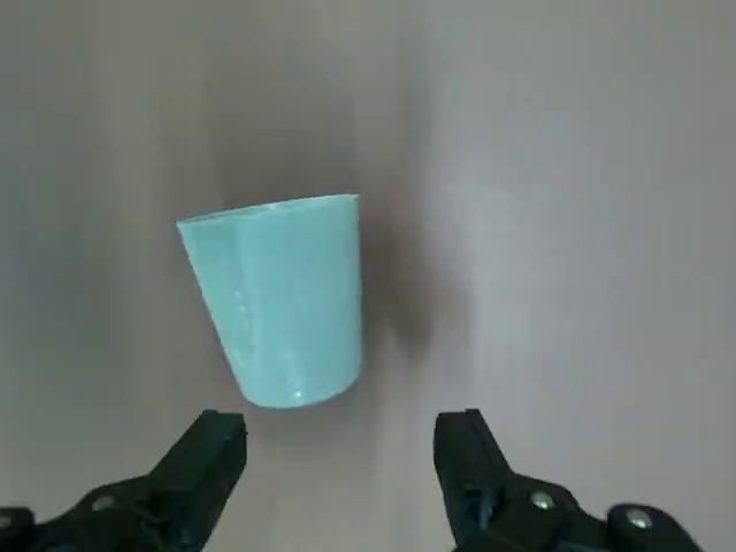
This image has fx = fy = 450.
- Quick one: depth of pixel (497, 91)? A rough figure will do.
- 21 centimetres
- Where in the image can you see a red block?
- Red block not visible
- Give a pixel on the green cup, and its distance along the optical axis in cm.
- (281, 297), 17 centimetres
